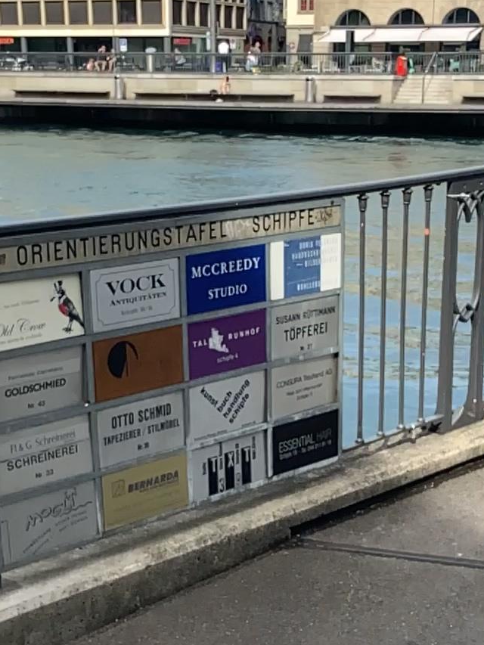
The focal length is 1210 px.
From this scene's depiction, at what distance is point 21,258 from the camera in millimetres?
3259

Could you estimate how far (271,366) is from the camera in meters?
3.96

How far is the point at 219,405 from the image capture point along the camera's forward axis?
383cm

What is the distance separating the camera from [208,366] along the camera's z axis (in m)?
3.77

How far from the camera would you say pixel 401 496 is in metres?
4.33

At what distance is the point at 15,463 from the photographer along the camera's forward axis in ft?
11.0
